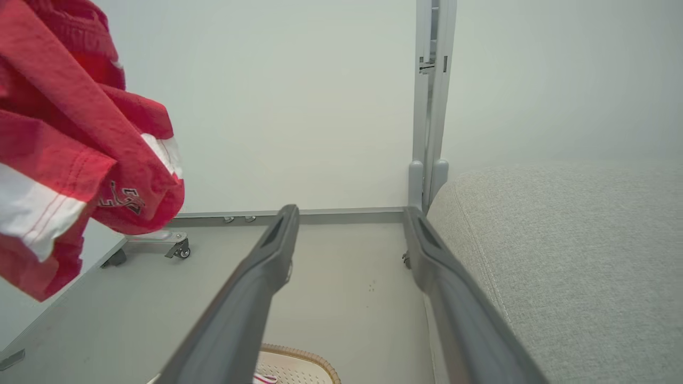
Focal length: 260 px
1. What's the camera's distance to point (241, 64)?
Around 65.1 centimeters
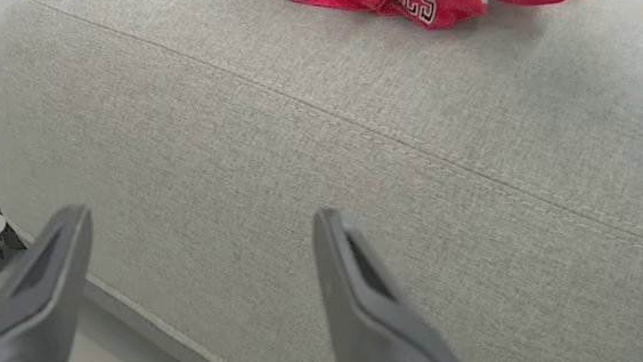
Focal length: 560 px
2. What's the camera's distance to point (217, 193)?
Around 34.0 centimeters
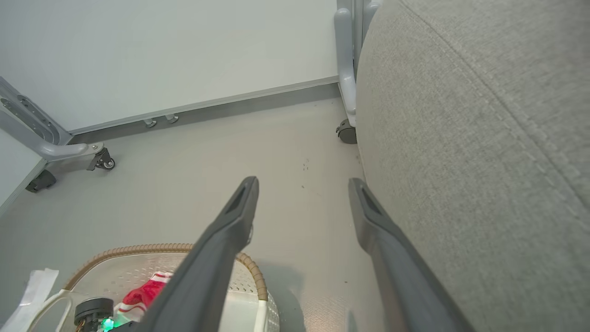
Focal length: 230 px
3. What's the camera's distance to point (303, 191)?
Around 49.0 centimeters
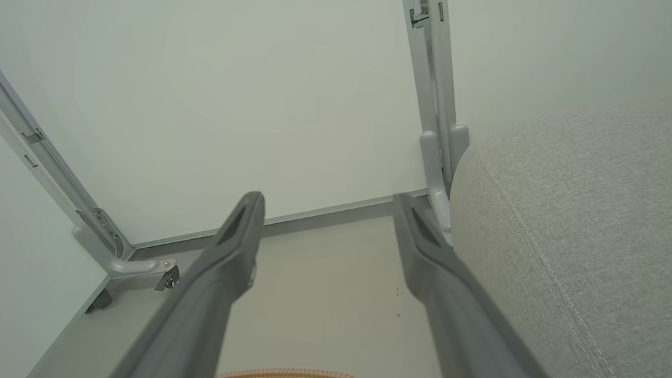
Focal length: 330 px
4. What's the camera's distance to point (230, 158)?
Around 81.9 centimeters
